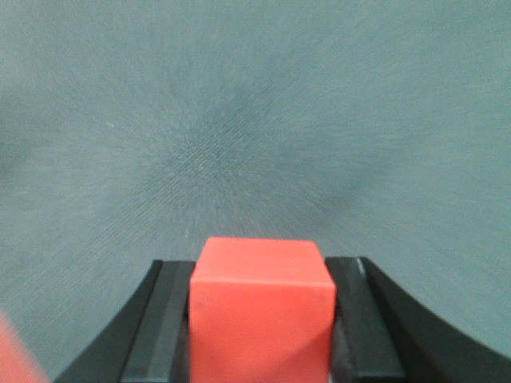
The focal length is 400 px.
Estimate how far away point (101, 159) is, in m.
0.248
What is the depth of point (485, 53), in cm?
25.7
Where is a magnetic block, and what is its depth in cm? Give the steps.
Location: (263, 293)
Endpoints: (189, 310), (334, 310)
Size in pixels = 334 - 189 = 145 px
Actual size ≈ 3.4 cm
Depth = focal length · actual size / size in pixels = 400 · 3.4 / 145 = 9.4 cm
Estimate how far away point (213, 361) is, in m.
0.098
